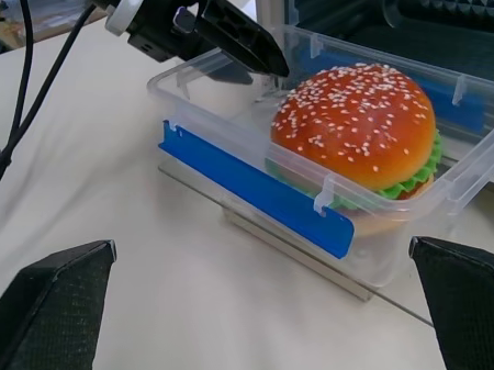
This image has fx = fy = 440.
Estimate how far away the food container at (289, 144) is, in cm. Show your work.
True size ≈ 18.5 cm
Edge pixels: (166, 110), (473, 196)
Size in the image = √((473 - 166)² + (196 - 110)²) = 319 px
Distance = focal length · true size / size in the image = 440 · 18.5 / 319 = 25.5 cm
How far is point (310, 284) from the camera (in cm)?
27.3
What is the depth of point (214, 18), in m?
0.269
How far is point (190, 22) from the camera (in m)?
0.268
